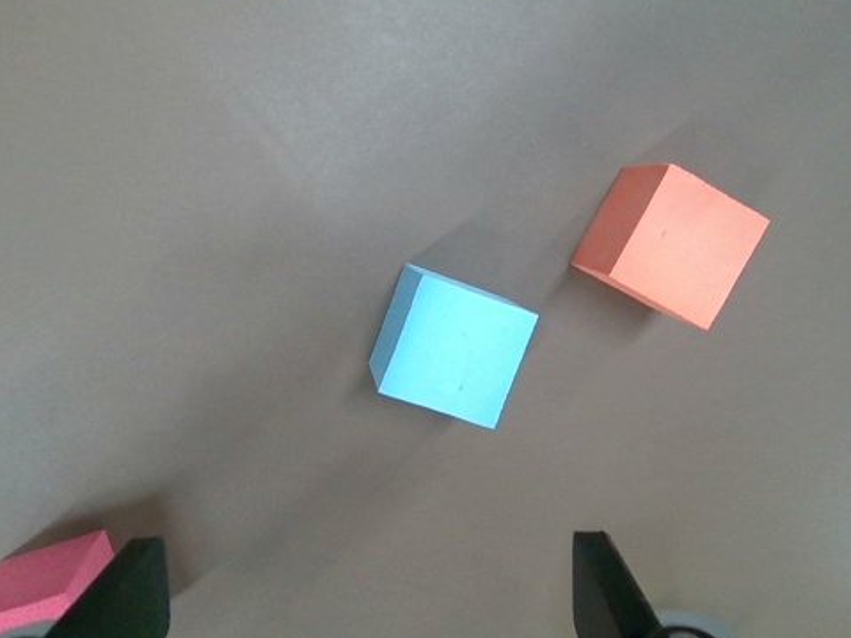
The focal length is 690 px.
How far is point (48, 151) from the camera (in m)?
0.341
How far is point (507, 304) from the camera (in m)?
0.326
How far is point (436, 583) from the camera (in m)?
0.408
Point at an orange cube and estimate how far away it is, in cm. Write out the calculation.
Position in the image: (672, 246)
Edge pixels: (603, 203), (738, 280)
Apparent size = √((738 - 603)² + (280 - 203)²) = 155 px
Physical size ≈ 8.0 cm
Depth = focal length × physical size / apparent size = 690 × 8.0 / 155 = 35.6 cm
